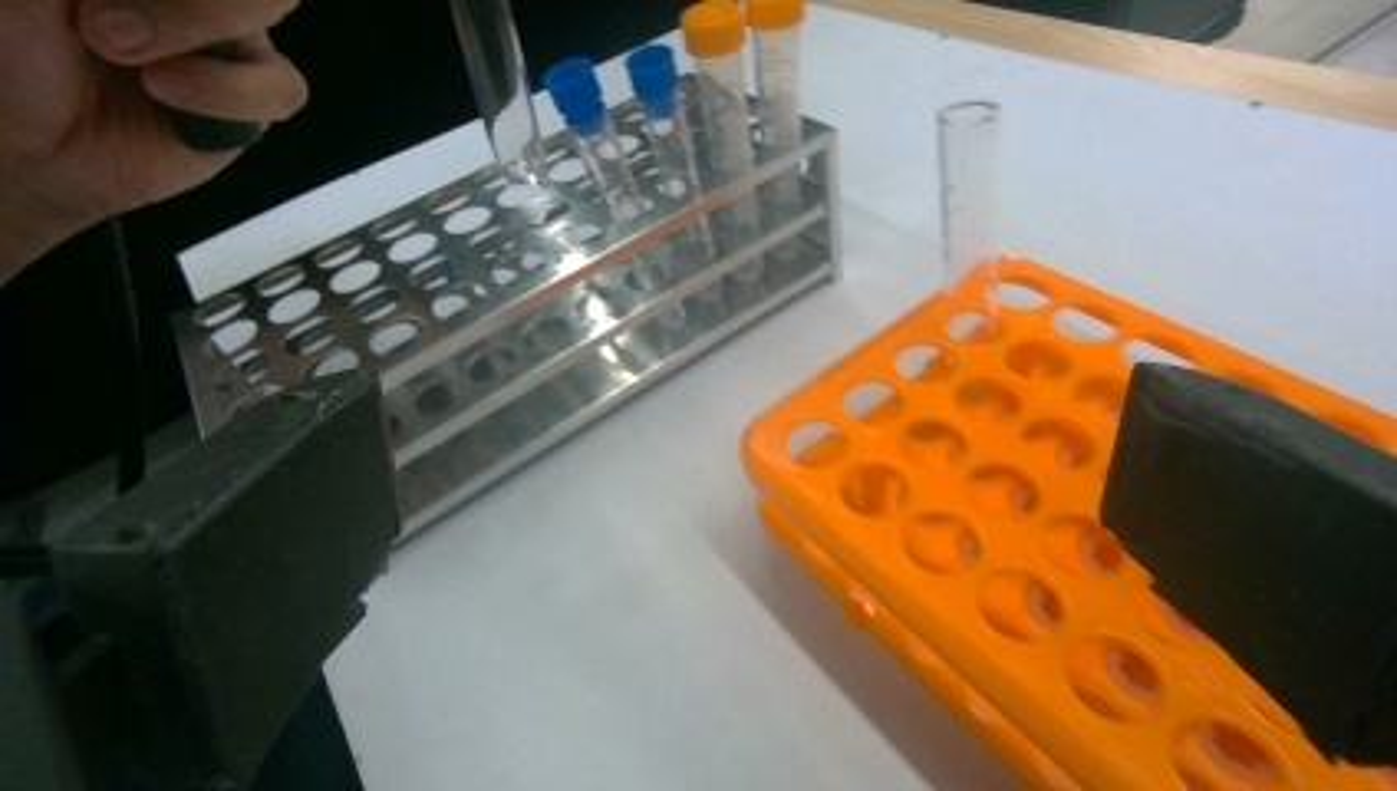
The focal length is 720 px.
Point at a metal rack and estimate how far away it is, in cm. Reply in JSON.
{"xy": [495, 294], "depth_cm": 23.9}
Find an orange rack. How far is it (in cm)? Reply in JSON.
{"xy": [927, 459], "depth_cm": 19.6}
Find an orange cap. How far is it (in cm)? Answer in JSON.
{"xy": [726, 41], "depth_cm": 23.3}
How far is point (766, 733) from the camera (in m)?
0.196
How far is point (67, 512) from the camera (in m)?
1.305
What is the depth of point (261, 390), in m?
0.225
